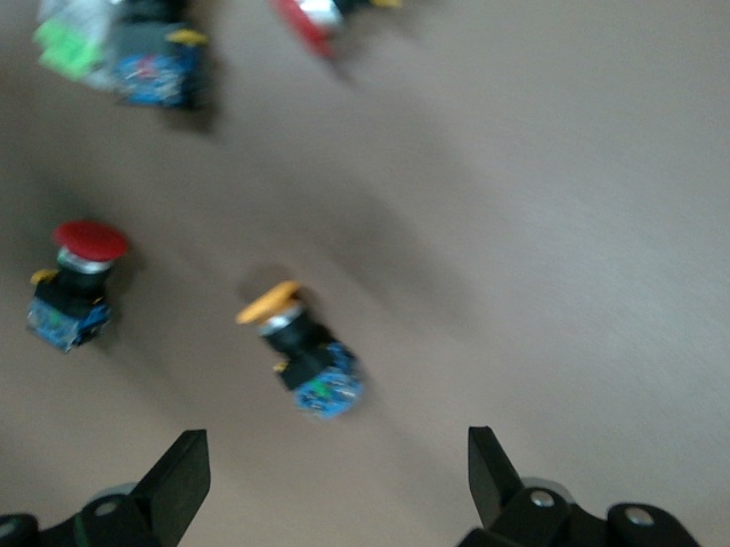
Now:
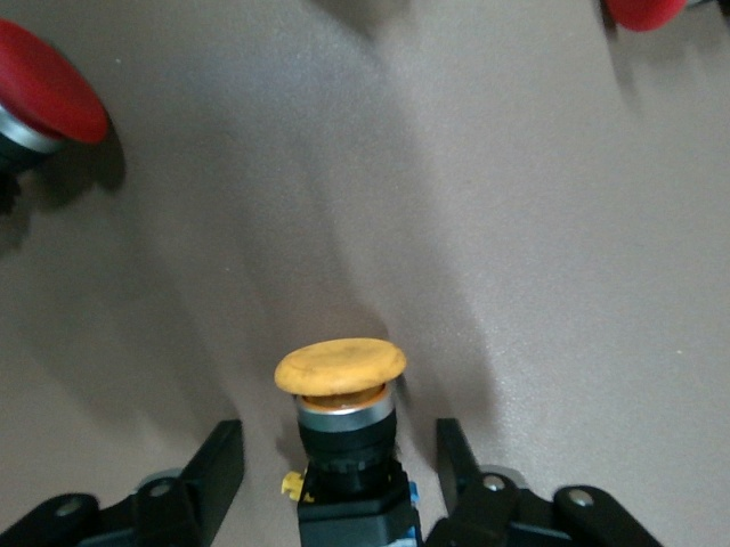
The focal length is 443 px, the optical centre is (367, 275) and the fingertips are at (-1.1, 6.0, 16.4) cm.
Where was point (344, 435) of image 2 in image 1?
[282, 330]
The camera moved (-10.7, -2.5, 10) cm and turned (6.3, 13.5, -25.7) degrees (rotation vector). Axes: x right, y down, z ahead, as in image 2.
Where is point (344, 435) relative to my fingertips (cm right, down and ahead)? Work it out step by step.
In image 1: (282, 330)
Lens distortion: small
Without the rotation = (282, 330) rotated by (-6.3, -13.5, 25.7) degrees = (139, 314)
Parallax in x = 139 - 344 = -205 px
Pixels from centre = 139 - 367 = -228 px
Depth = (focal length × move right - pixels from centre × move ahead) / parallax = (443 × (-10.7) - (-228) × 10) / (-205) = (-4740.1 - (-2280)) / (-205) = -2460.1 / (-205) = 12.0 cm
Right of the camera = (x - centre x) × depth / focal length = (344 - 367) × 12.0 / 443 = -0.6 cm
Down from the camera = (y - centre y) × depth / focal length = (435 - 275) × 12.0 / 443 = 4.3 cm
Offset = (right, down, depth) - fingertips = (-0.6, 4.3, 12.0) - (-1.1, 6.0, 16.4) = (0.5, -1.7, -4.4) cm
Between the fingers? no
